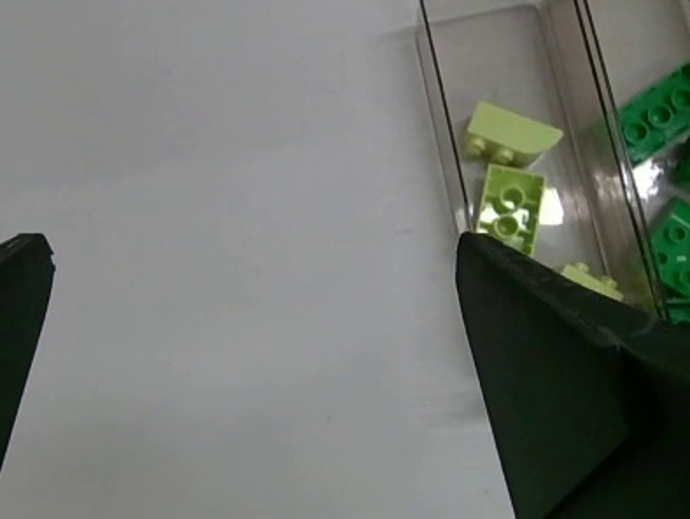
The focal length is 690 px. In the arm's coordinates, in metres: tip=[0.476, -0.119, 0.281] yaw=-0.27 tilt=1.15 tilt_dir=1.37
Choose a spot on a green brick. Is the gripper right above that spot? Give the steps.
Green brick: pixel (673, 106)
Spot straight below the gripper: (334, 312)
Error right in the picture ≈ 0.192 m
Error up in the picture ≈ 0.107 m
Picture right, in the arm's axes = (cos(yaw), sin(yaw)) = (cos(-0.27), sin(-0.27)) = (0.964, -0.267)
Picture up, in the arm's axes = (-sin(yaw), cos(yaw)) = (0.267, 0.964)
Move = error right × picture right + error up × picture up = 0.192 × (0.964, -0.267) + 0.107 × (0.267, 0.964) = (0.214, 0.052) m
New position = tip + move = (0.476, -0.119) + (0.214, 0.052) = (0.690, -0.067) m
Length of the move = √(0.214² + 0.052²) = 0.220 m
Lined up (within 0.02 m)? 0.220 ≥ 0.02, so no
